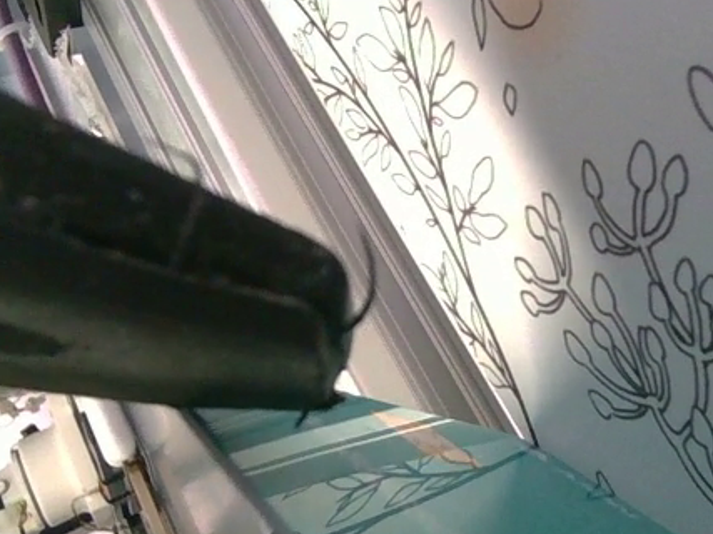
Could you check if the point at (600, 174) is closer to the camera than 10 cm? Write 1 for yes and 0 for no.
1
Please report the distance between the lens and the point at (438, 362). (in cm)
Roughly 10.9 cm from the viewpoint.
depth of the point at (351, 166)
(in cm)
The point at (351, 166) sits about 11.2 cm away.
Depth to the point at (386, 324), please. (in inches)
About 4.7 in from the camera.
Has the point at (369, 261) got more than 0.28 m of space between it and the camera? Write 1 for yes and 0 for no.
0
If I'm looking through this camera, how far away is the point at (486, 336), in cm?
It's about 9.4 cm away.
